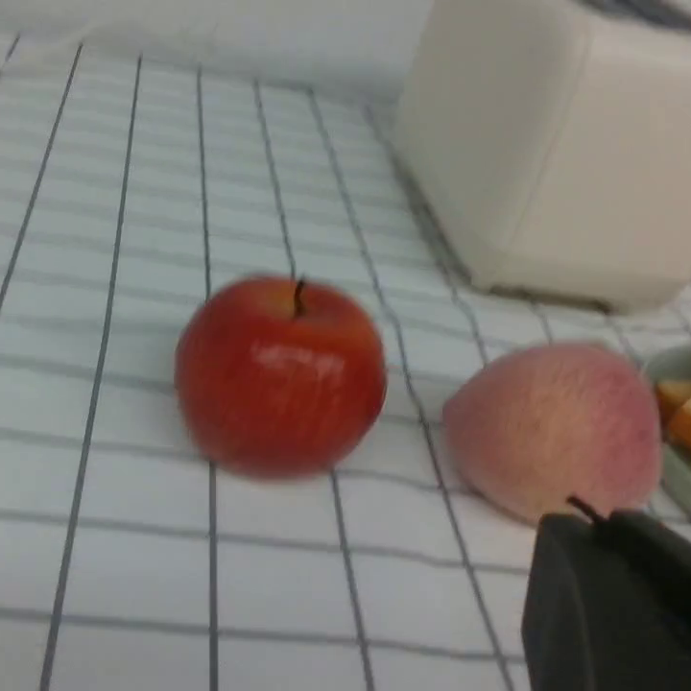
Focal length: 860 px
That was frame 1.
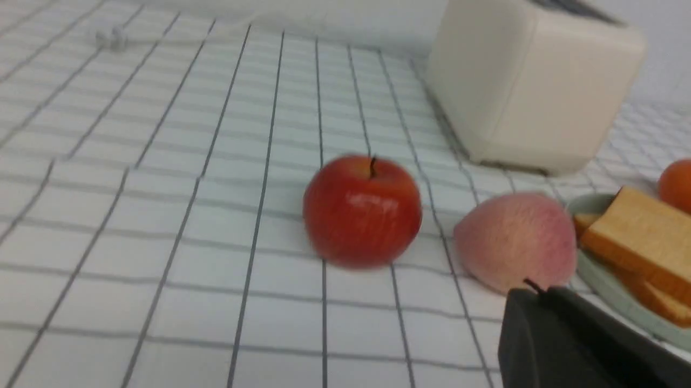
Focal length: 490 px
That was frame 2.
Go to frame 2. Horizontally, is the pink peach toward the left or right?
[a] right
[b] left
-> [a] right
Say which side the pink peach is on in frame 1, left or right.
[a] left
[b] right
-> [b] right
